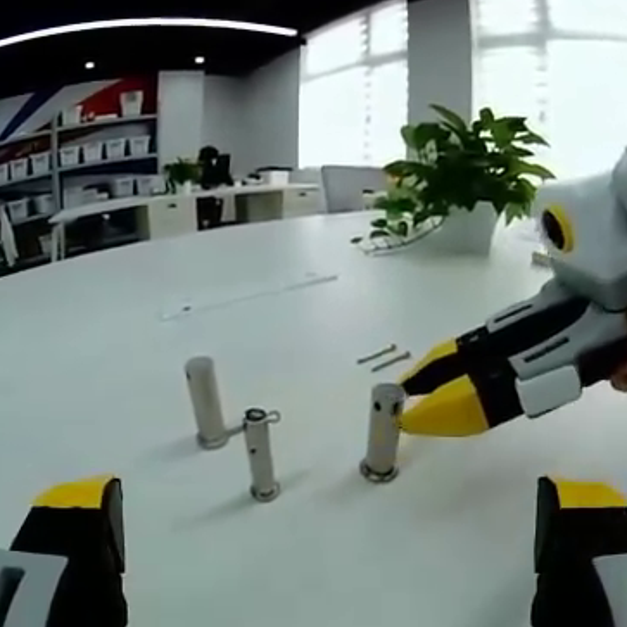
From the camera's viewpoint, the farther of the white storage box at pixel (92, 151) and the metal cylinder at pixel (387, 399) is the white storage box.
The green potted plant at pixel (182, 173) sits 3097 millimetres from the camera.
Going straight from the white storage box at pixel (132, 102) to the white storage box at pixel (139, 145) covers 701 millimetres.
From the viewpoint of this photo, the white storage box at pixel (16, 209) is 3481 millimetres away.
